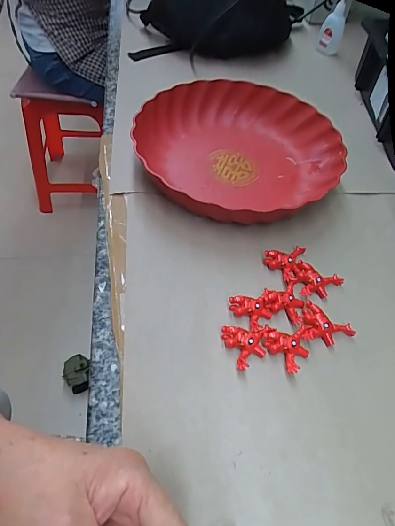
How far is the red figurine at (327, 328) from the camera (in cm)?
33.2
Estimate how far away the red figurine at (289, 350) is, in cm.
31.8
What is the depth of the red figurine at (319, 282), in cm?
36.0
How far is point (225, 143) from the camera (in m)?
0.422
